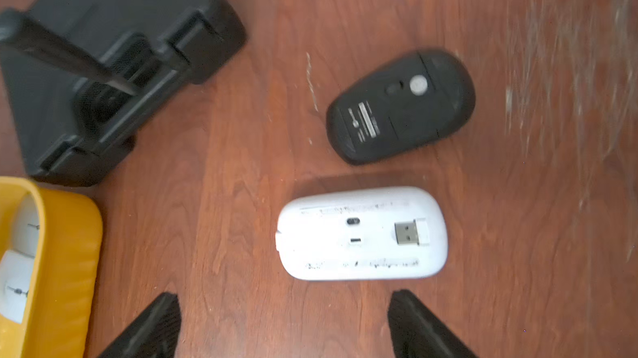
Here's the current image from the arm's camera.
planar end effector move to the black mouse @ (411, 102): 0.085 meters to the right; 0.033 meters up
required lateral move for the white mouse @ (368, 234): right
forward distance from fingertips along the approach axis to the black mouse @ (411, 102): 0.121 meters
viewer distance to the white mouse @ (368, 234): 0.184 meters
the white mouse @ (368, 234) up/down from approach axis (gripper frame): 0.040 meters down
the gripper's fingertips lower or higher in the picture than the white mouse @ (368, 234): lower
